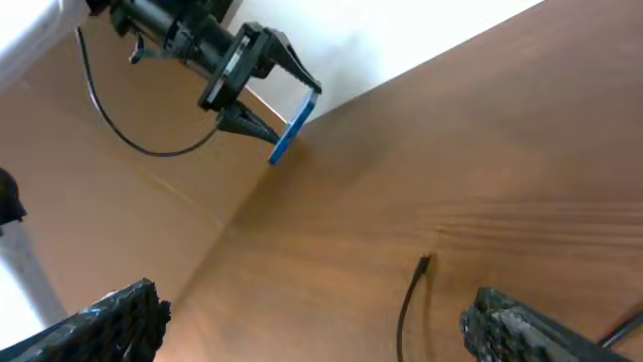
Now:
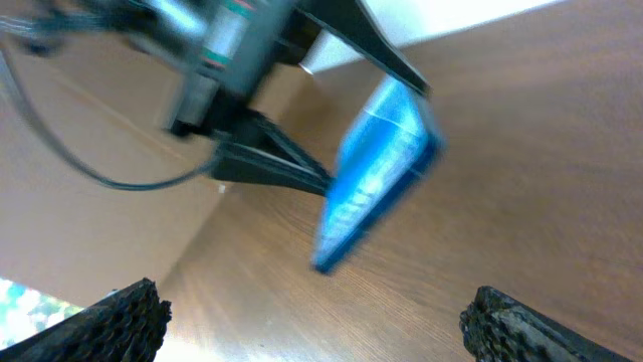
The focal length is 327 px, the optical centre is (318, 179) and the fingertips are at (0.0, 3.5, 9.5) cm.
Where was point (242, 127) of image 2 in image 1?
[234, 109]
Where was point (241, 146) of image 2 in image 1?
[233, 114]
